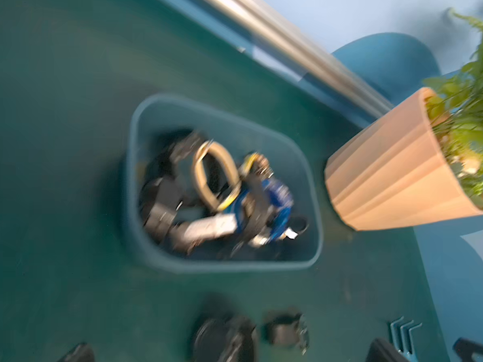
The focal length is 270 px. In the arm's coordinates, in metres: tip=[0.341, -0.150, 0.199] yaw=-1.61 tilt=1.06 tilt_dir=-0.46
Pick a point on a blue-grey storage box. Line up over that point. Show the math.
Blue-grey storage box: at (164, 115)
Where the gripper would land: (103, 329)
Gap right in the picture ~ 0.010 m
Gap up in the picture ~ 0.183 m
Picture right, in the arm's axes = (cos(yaw), sin(yaw)) = (cos(-1.61), sin(-1.61)) = (-0.039, -0.999)
Picture up, in the arm's axes = (-sin(yaw), cos(yaw)) = (0.999, -0.039)
Move = gap right * picture right + gap up * picture up = 0.010 * (-0.039, -0.999) + 0.183 * (0.999, -0.039) = (0.182, -0.017) m
Target = tip + move = (0.341, -0.150) + (0.182, -0.017) = (0.523, -0.167) m
Length of the move = sqrt(0.182**2 + (-0.017)**2) = 0.183 m
Lined up before moving (within 0.02 m)? 0.183 >= 0.02, so no
